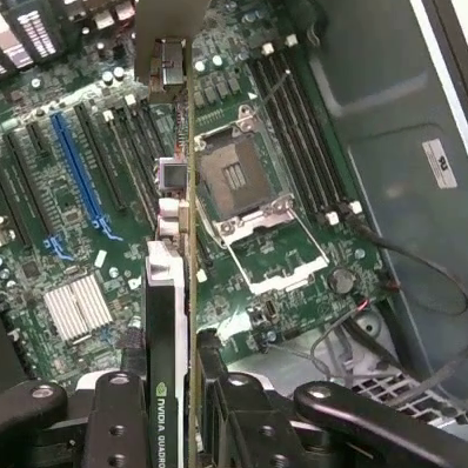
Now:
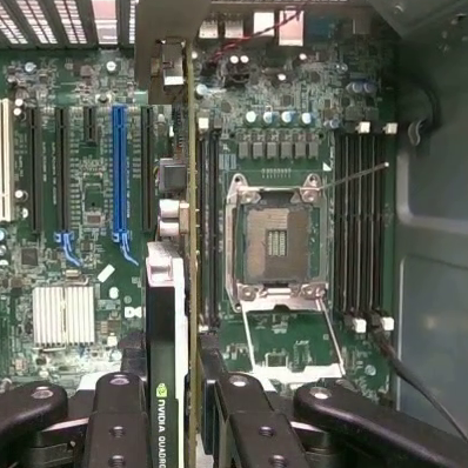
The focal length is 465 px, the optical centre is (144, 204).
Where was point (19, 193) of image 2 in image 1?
[0, 219]
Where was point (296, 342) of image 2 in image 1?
[286, 254]
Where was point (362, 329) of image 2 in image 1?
[336, 221]
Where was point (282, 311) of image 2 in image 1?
[262, 231]
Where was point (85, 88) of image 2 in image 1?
[21, 110]
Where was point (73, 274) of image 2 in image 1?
[73, 270]
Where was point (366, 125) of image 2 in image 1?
[269, 46]
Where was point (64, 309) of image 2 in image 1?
[76, 302]
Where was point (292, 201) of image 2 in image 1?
[233, 136]
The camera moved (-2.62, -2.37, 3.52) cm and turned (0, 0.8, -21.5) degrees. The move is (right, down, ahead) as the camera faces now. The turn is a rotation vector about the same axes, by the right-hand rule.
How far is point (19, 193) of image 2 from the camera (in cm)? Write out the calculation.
Same point in image 1: (0, 219)
Lens distortion: small
Without the rotation = (0, 219) rotated by (0, -0.8, 21.5) degrees = (-2, 164)
Parallax in y = 164 - 193 = -29 px
Pixels from centre = 164 - 204 = -40 px
Depth = (focal length * move down - pixels from centre * move ahead) / parallax = (465 * (-2.37) - (-40) * 3.52) / (-29) = (-1102.05 - (-140.8)) / (-29) = -961.25 / (-29) = 33.1 cm
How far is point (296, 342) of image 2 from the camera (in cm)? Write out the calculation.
Same point in image 1: (286, 254)
Lens distortion: small
Without the rotation = (286, 254) rotated by (0, -0.8, 21.5) degrees = (251, 301)
Parallax in x = 251 - 296 = -45 px
Pixels from centre = 251 - 144 = 107 px
Depth = (focal length * move right - pixels from centre * move ahead) / parallax = (465 * (-2.62) - 107 * 3.52) / (-45) = (-1218.3 - 376.64) / (-45) = -1594.94 / (-45) = 35.4 cm
